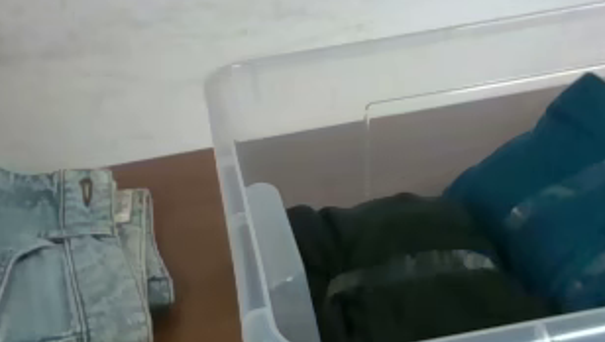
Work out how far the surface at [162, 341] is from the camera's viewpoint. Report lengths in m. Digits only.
0.378

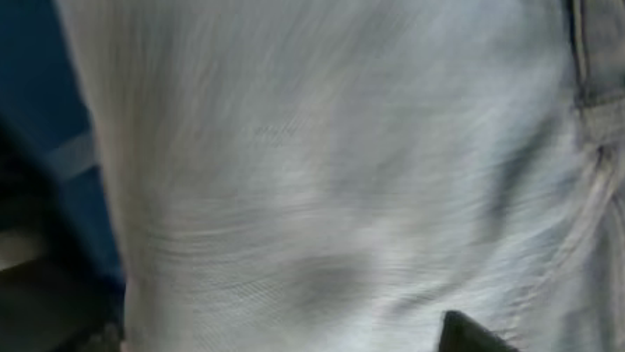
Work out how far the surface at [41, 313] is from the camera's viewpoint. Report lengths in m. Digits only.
0.191

